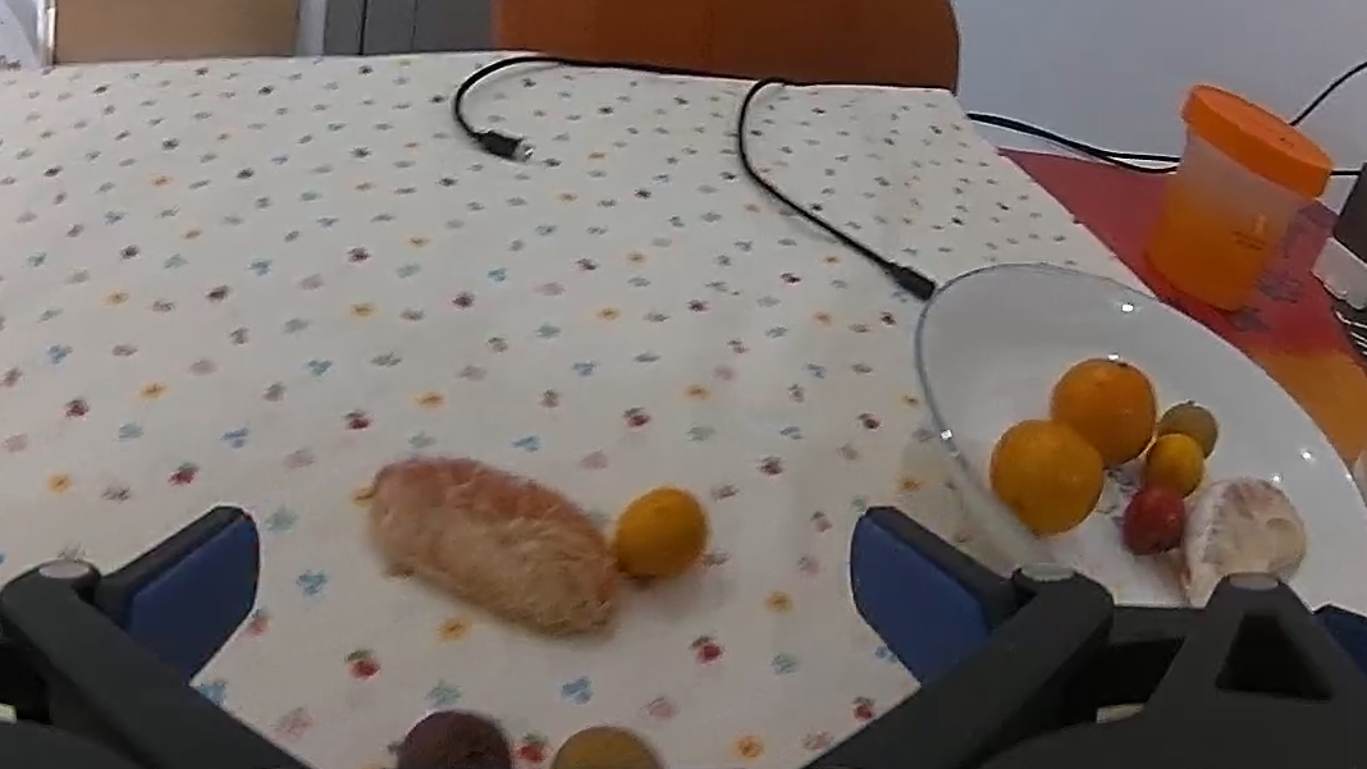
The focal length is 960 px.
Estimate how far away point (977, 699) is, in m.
0.069
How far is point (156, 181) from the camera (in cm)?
38.1
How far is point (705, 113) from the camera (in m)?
0.530
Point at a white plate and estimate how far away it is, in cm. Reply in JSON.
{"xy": [968, 321], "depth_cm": 33.4}
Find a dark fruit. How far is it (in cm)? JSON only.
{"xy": [456, 746], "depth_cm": 18.2}
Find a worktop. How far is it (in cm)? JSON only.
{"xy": [123, 283], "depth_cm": 32.0}
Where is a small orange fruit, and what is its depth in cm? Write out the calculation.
Position in the image: (663, 532)
Edge pixels: (640, 497), (679, 575)
Span in pixels = √((679 − 640)² + (575 − 497)²) = 87 px
Physical span ≈ 2.4 cm
Depth = focal length × physical span ÷ span in pixels = 960 × 2.4 ÷ 87 = 26.5 cm
